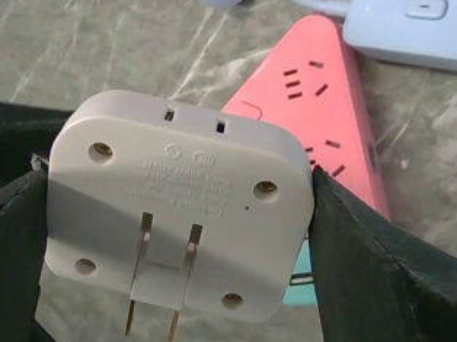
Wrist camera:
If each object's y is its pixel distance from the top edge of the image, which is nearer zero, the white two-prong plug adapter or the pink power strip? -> the pink power strip
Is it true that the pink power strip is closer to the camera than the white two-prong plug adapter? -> no
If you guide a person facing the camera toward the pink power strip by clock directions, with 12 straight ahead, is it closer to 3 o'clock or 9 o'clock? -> 9 o'clock
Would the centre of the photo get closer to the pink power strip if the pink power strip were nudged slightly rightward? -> no
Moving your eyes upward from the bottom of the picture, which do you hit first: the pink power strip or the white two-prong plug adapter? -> the white two-prong plug adapter
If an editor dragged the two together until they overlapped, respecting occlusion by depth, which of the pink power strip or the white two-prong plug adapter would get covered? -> the pink power strip
